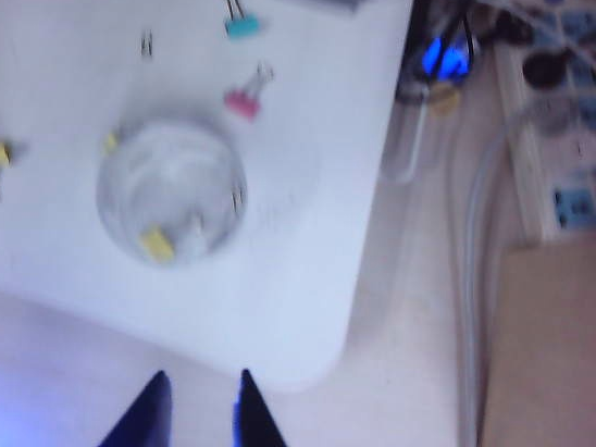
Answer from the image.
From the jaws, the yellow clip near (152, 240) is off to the left as seen in the photo.
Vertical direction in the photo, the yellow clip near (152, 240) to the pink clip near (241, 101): up.
